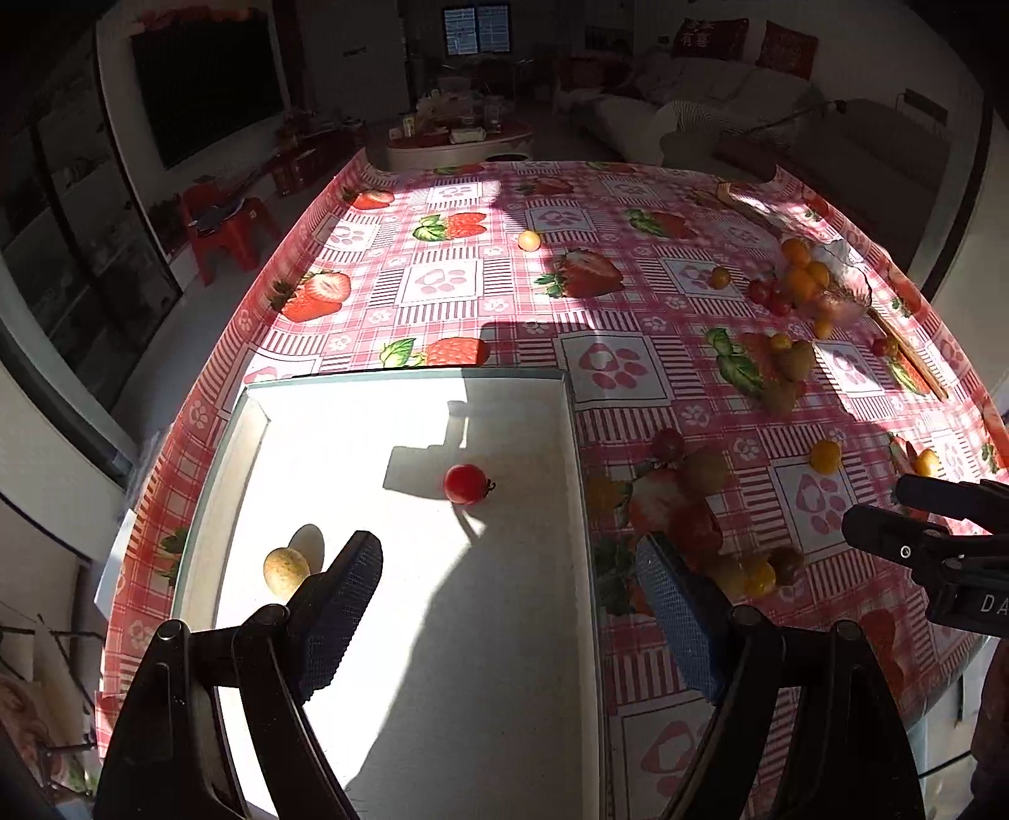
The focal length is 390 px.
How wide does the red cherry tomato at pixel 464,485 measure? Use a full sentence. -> The real width of the red cherry tomato at pixel 464,485 is roughly 22 millimeters.
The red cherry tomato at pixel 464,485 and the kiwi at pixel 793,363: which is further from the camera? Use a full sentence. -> Of the red cherry tomato at pixel 464,485 and the kiwi at pixel 793,363, the camera is farther from the kiwi.
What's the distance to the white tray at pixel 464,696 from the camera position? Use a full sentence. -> Relative to the camera, the white tray at pixel 464,696 sits at a depth of 143 millimeters.
